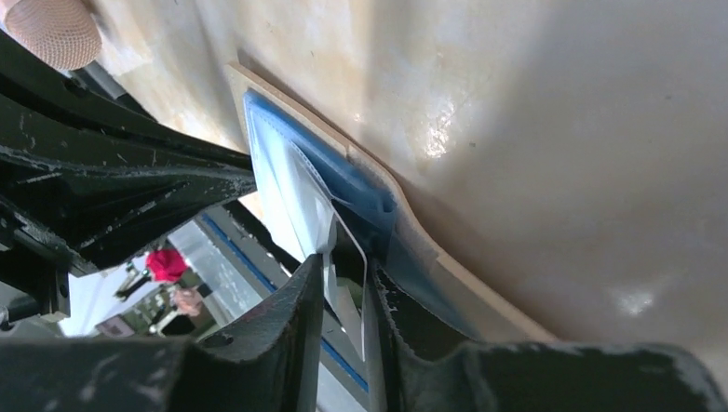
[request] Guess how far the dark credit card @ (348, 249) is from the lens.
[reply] 13.9 cm
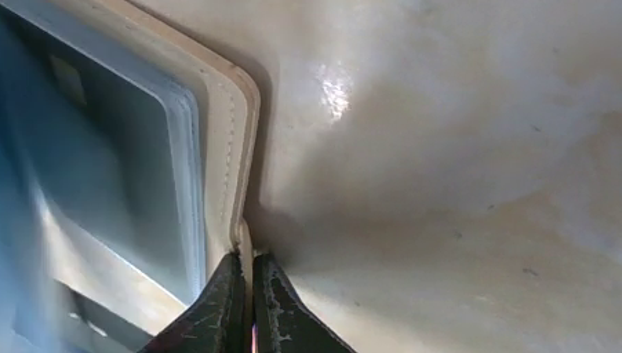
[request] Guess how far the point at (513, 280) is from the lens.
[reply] 10.5 cm
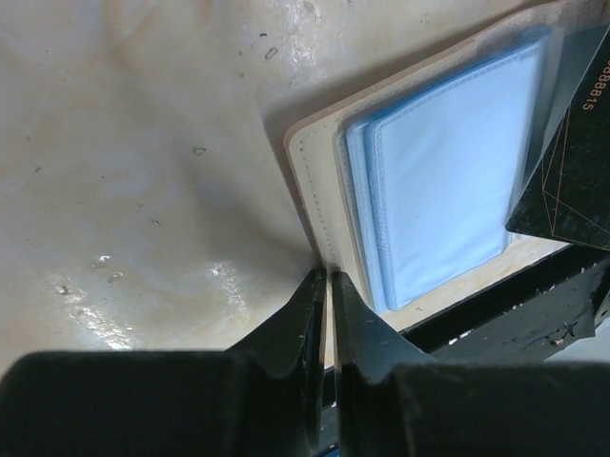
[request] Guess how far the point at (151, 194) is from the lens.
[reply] 10.4 cm
